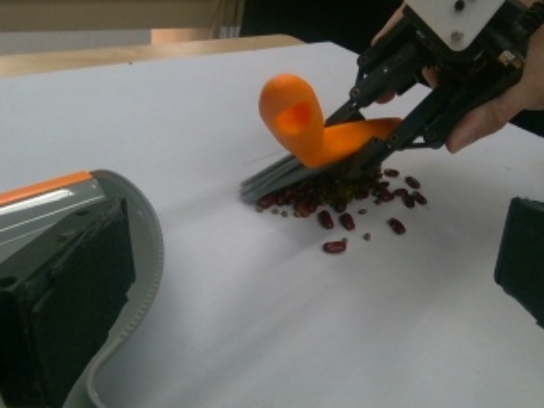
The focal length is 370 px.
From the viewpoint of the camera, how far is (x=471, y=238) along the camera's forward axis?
0.289m

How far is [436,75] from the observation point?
0.249m

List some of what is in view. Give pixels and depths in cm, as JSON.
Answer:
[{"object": "brush", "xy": [315, 141], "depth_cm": 22.4}, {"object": "beans", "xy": [340, 204], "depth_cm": 28.5}, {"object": "dustpan", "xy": [17, 221], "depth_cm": 20.5}]

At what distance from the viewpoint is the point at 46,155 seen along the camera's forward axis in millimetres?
264

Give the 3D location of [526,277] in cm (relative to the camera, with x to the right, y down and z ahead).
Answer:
(6.2, 1.8, 8.9)

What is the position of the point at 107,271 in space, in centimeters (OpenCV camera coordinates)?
(-3.4, 1.4, 7.7)

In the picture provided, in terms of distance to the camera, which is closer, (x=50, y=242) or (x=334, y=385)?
(x=50, y=242)

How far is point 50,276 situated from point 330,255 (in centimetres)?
19.9

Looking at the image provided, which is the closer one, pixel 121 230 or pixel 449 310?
pixel 121 230

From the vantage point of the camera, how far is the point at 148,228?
195 mm

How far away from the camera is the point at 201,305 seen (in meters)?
0.195

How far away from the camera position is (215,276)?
0.212 meters

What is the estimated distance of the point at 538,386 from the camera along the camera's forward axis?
0.642 ft

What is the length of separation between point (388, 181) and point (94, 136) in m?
0.253

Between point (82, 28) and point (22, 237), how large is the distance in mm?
1503

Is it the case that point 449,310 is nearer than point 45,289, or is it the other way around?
point 45,289

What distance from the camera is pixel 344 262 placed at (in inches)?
9.50

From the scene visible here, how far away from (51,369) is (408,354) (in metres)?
0.183
